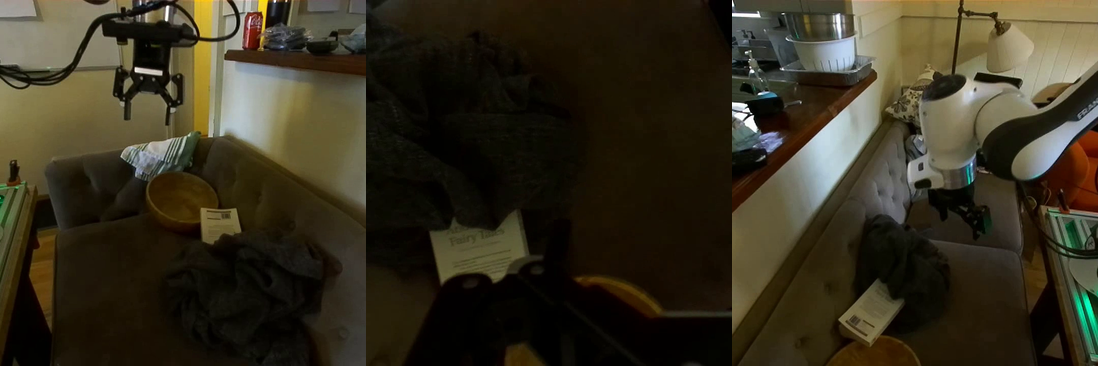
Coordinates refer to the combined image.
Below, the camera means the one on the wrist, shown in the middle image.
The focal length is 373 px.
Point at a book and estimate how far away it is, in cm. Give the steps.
Location: (483, 250)
Opposite edges: (434, 256), (527, 243)
Apparent size = √((527 - 434)² + (256 - 243)²) = 94 px
Actual size ≈ 13.6 cm
Distance = focal length × actual size / apparent size = 373 × 13.6 / 94 = 54.0 cm
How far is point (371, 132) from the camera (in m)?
0.46
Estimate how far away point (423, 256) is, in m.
0.54
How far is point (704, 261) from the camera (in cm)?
65.8
